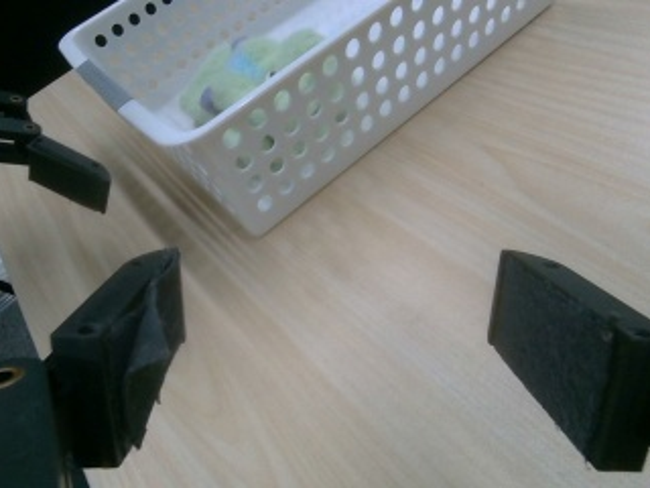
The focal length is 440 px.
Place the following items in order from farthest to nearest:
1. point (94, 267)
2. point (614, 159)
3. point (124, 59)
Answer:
1. point (124, 59)
2. point (94, 267)
3. point (614, 159)

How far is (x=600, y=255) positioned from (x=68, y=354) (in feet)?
0.67

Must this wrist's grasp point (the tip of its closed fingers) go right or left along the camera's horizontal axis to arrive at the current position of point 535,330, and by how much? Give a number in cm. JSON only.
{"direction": "right", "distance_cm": 4.0}

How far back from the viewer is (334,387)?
0.618ft

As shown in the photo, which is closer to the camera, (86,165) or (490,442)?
(490,442)

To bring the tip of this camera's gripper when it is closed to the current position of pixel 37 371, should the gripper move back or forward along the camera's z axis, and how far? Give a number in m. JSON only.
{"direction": "back", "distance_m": 0.052}

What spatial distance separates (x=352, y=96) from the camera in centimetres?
22.9

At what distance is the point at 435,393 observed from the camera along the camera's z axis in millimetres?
178

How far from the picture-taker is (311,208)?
251 mm

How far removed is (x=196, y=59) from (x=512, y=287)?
1.141 feet

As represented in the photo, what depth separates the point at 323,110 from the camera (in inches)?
8.72

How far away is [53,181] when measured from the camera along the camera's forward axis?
0.20 metres

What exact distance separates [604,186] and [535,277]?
6.22 inches

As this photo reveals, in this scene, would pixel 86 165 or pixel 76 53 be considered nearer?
pixel 86 165

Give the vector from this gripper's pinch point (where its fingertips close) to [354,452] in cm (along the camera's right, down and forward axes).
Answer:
(1.0, 7.2, 5.9)

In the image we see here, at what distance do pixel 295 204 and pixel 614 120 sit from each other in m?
0.17

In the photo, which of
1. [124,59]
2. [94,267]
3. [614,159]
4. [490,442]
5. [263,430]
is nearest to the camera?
[490,442]

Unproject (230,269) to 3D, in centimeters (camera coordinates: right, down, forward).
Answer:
(-5.2, 1.4, 24.0)

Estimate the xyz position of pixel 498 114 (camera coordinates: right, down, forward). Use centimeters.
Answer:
(9.8, -7.3, 25.7)

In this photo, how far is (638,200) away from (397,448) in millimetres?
153

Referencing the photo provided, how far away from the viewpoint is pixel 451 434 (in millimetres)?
168

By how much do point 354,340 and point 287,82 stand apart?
11.9cm

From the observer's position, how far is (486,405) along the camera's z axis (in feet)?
0.56

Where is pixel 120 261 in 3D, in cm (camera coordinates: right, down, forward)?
(-12.7, 1.1, 26.5)

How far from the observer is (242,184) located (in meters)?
0.21

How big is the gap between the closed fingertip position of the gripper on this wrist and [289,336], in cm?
10.3

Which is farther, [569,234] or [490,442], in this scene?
[569,234]
